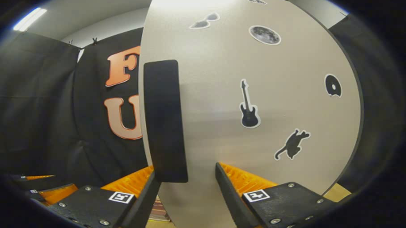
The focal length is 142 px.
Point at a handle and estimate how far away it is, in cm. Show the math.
Pixel: (164, 124)
Opposite edges: (145, 124), (182, 121)
Apparent span = √((182 − 145)² + (124 − 121)²) = 37 px
Real span ≈ 3.0 cm
Depth = focal length × real span ÷ apparent span = 142 × 3.0 ÷ 37 = 11.5 cm
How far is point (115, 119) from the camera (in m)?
0.801
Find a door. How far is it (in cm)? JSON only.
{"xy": [257, 160], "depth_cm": 14.1}
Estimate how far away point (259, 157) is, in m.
0.141
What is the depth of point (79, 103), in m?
0.751
